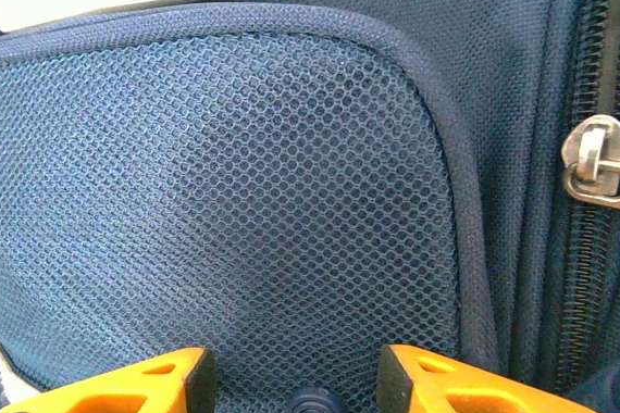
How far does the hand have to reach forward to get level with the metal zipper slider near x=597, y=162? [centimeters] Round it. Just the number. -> 2
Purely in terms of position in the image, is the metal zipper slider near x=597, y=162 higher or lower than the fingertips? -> higher
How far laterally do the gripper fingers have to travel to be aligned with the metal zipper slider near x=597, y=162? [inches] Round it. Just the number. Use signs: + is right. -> 3
